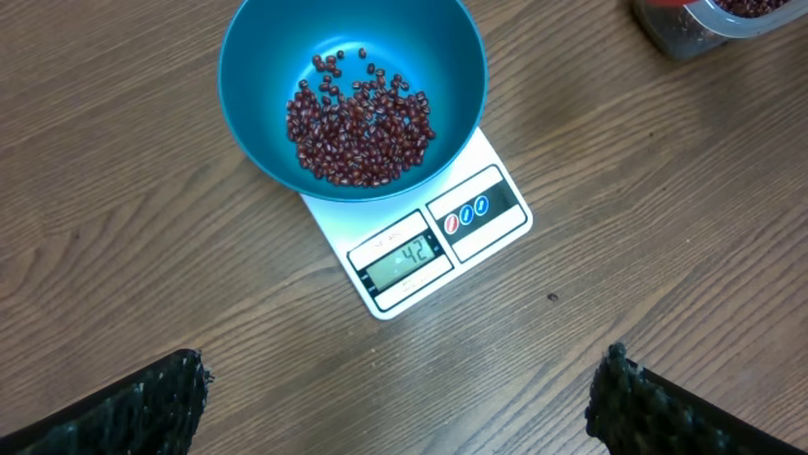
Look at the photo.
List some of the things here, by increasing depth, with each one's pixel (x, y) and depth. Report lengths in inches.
1. blue bowl: [268, 46], 11.3 in
2. white digital kitchen scale: [397, 252], 12.6 in
3. clear plastic container: [689, 30], 13.4 in

